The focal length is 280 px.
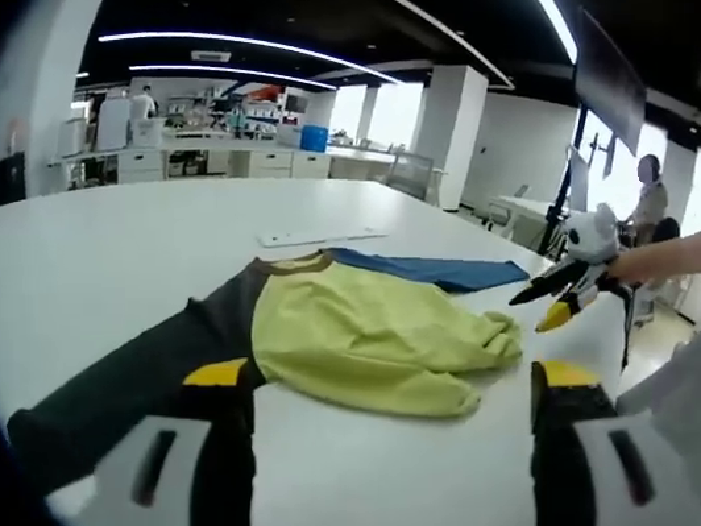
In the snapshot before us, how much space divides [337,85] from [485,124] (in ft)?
12.586

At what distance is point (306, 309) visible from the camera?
318 millimetres

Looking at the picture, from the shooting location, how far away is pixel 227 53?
4.290 meters

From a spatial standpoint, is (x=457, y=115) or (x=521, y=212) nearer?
(x=521, y=212)

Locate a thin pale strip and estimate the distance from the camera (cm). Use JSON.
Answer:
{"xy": [319, 237], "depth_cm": 56.3}

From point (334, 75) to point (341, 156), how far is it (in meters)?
4.531

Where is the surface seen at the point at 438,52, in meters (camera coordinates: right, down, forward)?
(1.324, -3.484, 3.439)

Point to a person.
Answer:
[646, 190]

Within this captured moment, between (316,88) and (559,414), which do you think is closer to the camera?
(559,414)

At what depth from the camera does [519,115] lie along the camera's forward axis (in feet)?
12.738

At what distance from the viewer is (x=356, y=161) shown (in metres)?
2.913

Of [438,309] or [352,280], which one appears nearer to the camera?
[438,309]

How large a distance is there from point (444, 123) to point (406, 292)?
452.3cm

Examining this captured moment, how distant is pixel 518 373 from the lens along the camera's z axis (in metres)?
0.274

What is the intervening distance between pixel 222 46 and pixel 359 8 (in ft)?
10.749

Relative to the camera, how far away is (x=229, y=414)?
75 millimetres

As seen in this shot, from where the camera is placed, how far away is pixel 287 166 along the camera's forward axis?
2374 mm

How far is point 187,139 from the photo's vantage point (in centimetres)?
241.0

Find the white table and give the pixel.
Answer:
(102, 269)

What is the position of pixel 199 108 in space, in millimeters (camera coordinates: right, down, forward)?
(-3453, -3240, 4739)
